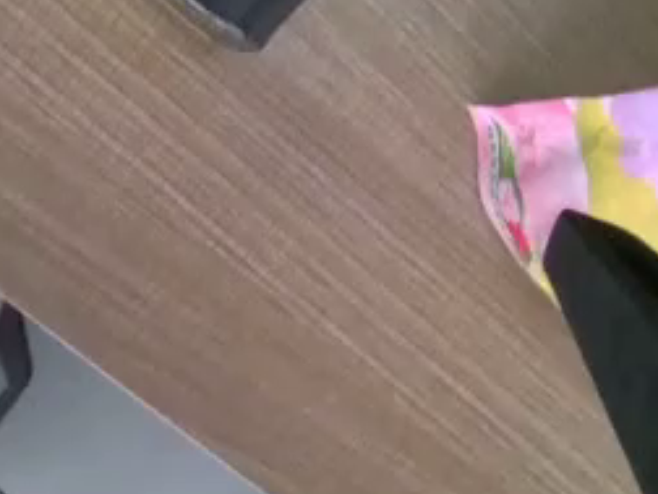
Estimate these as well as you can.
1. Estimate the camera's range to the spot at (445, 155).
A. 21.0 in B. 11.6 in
B.
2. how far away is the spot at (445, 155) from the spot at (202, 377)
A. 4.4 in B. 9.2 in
A.
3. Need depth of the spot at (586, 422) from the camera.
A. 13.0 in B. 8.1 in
A.
